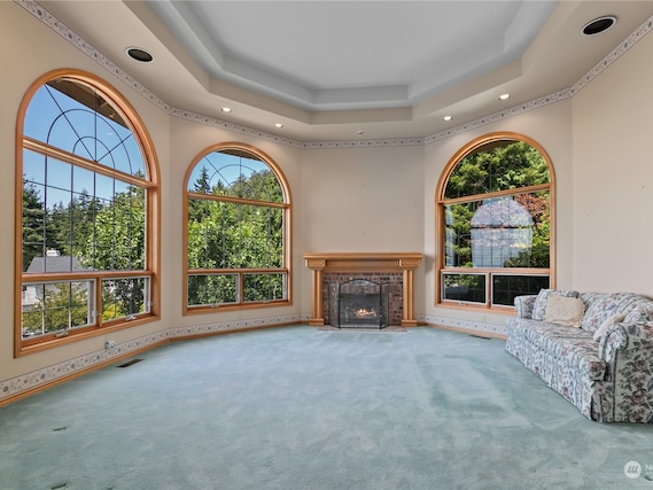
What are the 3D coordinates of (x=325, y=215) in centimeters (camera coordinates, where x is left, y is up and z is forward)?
(1, 55, 638)

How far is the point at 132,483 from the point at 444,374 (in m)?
2.72

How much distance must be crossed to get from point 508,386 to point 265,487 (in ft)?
7.79

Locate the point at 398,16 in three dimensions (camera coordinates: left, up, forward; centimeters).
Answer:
(-79, 247, 370)

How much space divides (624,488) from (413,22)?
169 inches

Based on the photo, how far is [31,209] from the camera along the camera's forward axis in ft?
10.7

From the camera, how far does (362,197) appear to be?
20.7ft

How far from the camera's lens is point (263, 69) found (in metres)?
4.85

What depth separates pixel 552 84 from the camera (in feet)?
14.0

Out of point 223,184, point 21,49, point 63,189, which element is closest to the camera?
point 21,49

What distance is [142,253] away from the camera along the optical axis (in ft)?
15.6

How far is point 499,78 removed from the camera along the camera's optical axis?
428cm

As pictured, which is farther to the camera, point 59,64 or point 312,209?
point 312,209

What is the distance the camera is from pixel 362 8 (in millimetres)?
3576

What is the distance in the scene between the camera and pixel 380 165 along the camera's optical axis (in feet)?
20.6

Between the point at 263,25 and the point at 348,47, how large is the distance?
105 cm

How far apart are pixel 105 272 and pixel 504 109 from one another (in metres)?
5.73

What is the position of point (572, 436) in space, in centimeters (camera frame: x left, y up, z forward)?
(-161, -126, 219)

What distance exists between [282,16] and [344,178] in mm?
3011

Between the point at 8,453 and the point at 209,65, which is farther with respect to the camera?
the point at 209,65

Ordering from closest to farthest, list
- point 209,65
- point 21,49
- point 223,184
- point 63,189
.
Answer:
point 21,49 → point 63,189 → point 209,65 → point 223,184

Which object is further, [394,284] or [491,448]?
[394,284]

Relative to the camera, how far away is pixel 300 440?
223 cm
